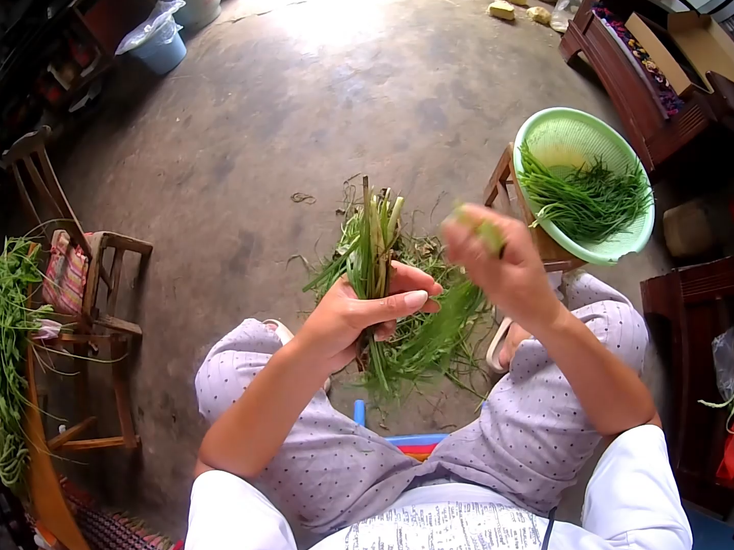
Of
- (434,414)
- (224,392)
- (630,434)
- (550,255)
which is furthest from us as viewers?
(434,414)

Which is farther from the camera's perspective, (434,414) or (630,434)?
(434,414)

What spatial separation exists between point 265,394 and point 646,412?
0.405m

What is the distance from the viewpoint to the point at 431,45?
38.88 inches

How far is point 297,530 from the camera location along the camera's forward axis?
1.247 feet

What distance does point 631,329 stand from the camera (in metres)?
0.283

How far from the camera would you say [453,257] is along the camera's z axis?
0.223 meters

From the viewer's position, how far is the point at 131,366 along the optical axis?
87.7 cm

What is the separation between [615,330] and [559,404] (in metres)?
0.124

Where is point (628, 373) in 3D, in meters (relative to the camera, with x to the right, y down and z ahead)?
(0.256, 0.099, 0.220)

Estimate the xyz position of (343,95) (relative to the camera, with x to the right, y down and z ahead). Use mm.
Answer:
(-92, -631, 983)

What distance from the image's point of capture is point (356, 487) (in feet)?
1.272

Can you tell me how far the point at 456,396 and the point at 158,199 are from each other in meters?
1.210

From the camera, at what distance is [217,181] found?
959 millimetres

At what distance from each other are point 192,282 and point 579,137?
114.2 cm

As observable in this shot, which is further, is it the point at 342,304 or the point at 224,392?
the point at 224,392

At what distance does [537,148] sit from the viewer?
552mm

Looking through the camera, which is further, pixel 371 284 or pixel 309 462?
pixel 309 462

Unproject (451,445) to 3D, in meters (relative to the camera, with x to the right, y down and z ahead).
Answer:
(0.142, 0.294, 0.472)

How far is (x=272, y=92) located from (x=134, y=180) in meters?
0.686

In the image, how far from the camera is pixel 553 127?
1.698 ft

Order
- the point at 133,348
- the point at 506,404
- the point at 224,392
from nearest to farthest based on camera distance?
1. the point at 224,392
2. the point at 506,404
3. the point at 133,348

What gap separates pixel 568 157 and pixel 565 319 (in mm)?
554
